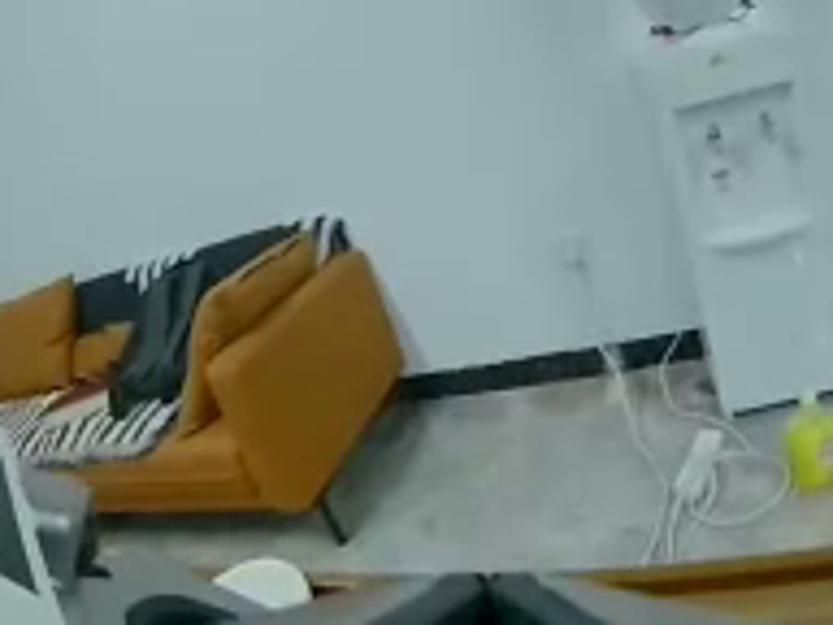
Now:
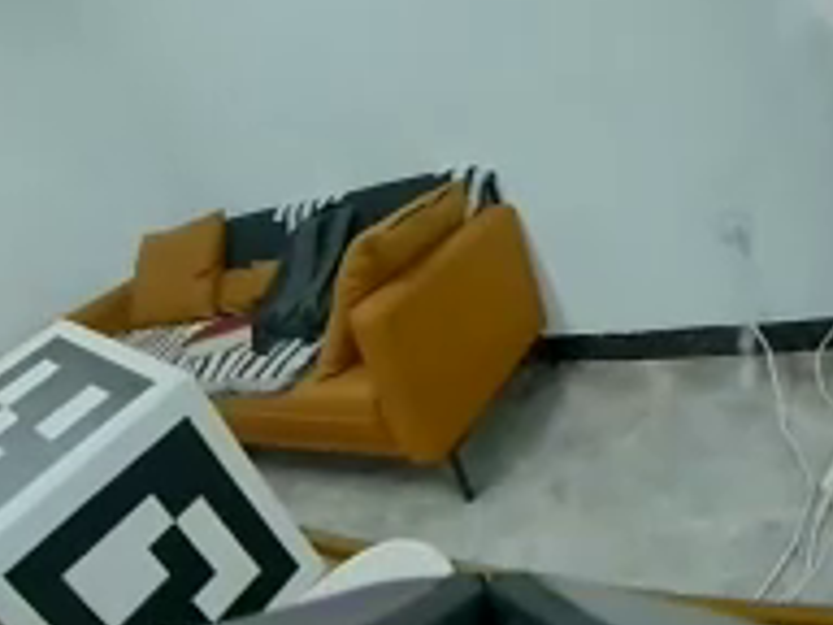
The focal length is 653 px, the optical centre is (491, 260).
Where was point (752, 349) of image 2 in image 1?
[609, 370]
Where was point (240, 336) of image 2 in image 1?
[97, 402]
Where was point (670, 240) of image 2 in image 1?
[513, 274]
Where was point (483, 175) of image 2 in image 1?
[331, 224]
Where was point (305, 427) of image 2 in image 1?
[169, 488]
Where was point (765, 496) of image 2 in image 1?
[624, 505]
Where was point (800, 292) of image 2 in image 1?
[638, 311]
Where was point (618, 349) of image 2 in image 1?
[476, 382]
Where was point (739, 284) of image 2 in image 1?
[581, 307]
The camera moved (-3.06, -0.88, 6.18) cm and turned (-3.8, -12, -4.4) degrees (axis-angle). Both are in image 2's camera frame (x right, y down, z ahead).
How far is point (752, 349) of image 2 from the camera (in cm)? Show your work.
In image 1: (609, 370)
Lens distortion: too large to triangulate
Depth ≈ 162.1 cm
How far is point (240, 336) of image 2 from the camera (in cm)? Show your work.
In image 1: (97, 402)
Lens distortion: too large to triangulate
Depth ≈ 174.8 cm
